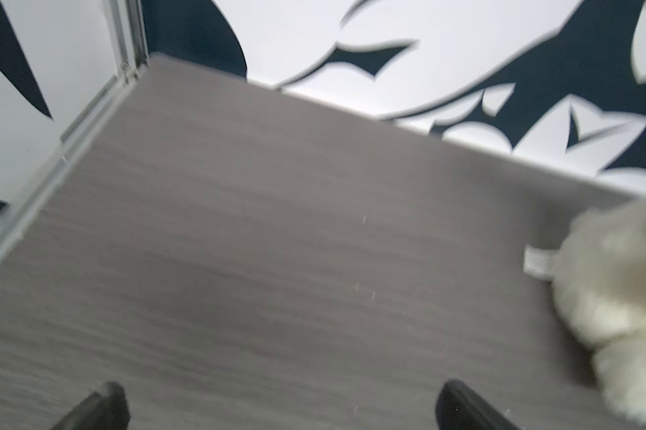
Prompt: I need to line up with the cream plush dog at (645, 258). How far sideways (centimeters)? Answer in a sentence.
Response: Compared with the fingertips, the cream plush dog at (645, 258) sits off to the side by 26.5 centimeters right.

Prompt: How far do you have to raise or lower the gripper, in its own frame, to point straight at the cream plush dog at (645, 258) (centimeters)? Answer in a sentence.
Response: The gripper's vertical error to the cream plush dog at (645, 258), expressed in its own frame, is 4.3 centimeters down.

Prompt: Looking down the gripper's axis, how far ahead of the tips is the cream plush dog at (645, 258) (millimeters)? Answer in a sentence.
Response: The approach depth from the fingertips to the cream plush dog at (645, 258) is about 133 millimeters.

